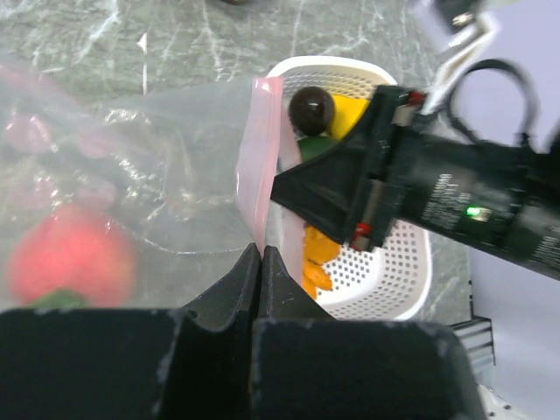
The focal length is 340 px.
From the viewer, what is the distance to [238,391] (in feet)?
0.21

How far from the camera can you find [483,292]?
2.306 ft

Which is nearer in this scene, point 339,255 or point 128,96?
point 128,96

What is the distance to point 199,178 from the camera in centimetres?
43.2

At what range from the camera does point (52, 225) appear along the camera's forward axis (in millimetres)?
353

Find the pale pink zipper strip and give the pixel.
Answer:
(256,166)

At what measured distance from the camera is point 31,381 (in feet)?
0.10

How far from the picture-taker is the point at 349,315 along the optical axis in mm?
477

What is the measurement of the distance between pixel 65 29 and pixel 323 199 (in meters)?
0.36

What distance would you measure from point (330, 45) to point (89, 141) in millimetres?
386

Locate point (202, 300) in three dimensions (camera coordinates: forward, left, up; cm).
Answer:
(8.6, 1.9, -2.2)

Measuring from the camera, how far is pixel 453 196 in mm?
182

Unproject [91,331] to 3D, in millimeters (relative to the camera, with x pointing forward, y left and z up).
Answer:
(32, 18, -11)

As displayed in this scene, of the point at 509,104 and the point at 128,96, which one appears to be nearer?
the point at 128,96

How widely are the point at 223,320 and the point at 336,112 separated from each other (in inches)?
17.88

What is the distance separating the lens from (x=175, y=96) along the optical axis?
0.42 m

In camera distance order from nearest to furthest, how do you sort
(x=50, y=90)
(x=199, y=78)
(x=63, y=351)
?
(x=63, y=351) → (x=50, y=90) → (x=199, y=78)

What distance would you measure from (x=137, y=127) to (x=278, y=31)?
256 mm
